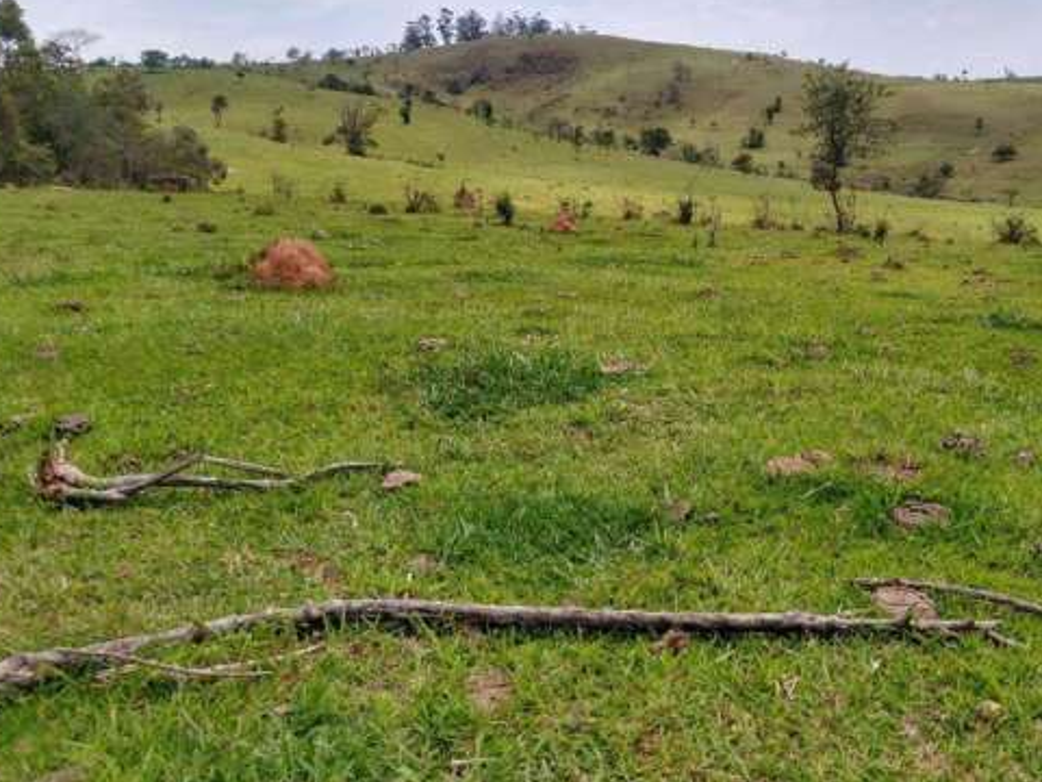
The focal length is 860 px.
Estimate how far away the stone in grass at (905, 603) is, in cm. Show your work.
Edges: (870, 598), (935, 607)
Physical size ~ 38.4 cm
Size in pixels = sqrt((935 - 870)**2 + (607 - 598)**2) = 66 px
Depth = focal length * physical size / size in pixels = 860 * 38.4 / 66 = 500.4 cm
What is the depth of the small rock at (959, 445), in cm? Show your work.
Edges: (940, 441), (982, 451)
Physical size ~ 38.5 cm
Size in pixels = sqrt((982 - 940)**2 + (451 - 441)**2) = 43 px
Depth = focal length * physical size / size in pixels = 860 * 38.5 / 43 = 770.0 cm
